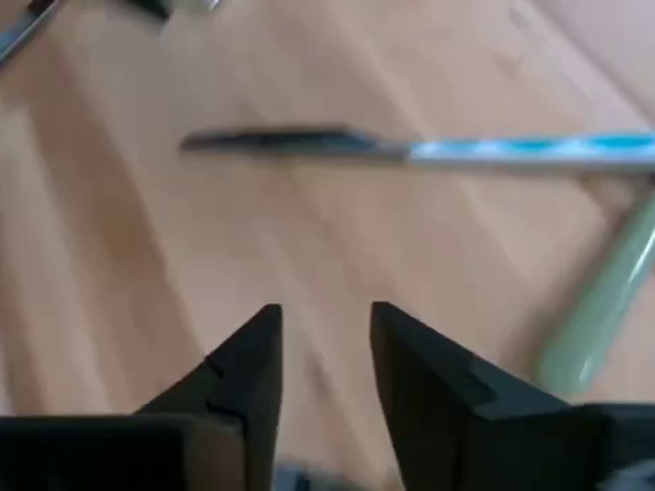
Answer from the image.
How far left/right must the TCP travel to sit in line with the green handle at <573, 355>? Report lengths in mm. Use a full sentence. In the left-right direction, the green handle at <573, 355> is displaced from the claw by 101 mm right.
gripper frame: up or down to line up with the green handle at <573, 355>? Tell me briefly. Shift down.
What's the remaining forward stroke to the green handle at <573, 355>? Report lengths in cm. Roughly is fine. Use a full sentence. Along the gripper's pointing direction, the green handle at <573, 355> lies ahead of the fingertips by 5 cm.
